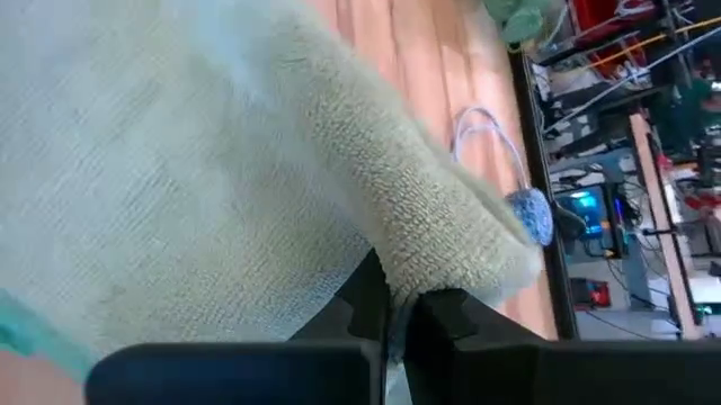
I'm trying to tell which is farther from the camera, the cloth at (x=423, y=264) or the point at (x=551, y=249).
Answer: The point at (x=551, y=249).
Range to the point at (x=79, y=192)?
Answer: 5.3 inches.
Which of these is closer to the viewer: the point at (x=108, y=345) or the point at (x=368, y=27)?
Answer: The point at (x=108, y=345).
